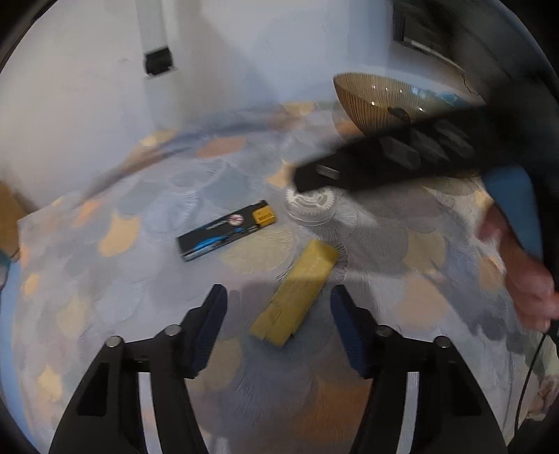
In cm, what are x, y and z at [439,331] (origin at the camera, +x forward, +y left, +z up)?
(11.1, -11.8, -7.1)

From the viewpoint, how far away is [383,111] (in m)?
0.16

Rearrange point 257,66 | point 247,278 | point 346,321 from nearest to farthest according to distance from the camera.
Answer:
point 346,321
point 247,278
point 257,66

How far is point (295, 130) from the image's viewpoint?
0.843ft

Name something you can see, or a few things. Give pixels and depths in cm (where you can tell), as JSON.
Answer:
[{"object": "clear correction tape", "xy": [309, 206]}, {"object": "bowl", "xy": [367, 105], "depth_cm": 16.9}]

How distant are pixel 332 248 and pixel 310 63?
328mm

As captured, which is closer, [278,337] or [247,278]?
[278,337]

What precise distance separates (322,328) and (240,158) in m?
0.17

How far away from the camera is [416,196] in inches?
7.51

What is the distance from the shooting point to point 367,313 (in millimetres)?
84

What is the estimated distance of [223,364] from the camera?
0.364 feet

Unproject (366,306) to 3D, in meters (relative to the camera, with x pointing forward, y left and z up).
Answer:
(0.130, -0.060, -0.049)

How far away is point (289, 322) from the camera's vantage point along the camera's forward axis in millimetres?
117

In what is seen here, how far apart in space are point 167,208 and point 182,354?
0.14 metres

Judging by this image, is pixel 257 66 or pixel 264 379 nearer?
pixel 264 379

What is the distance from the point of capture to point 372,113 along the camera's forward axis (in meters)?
0.17

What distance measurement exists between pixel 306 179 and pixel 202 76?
264 mm

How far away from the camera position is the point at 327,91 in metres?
0.33
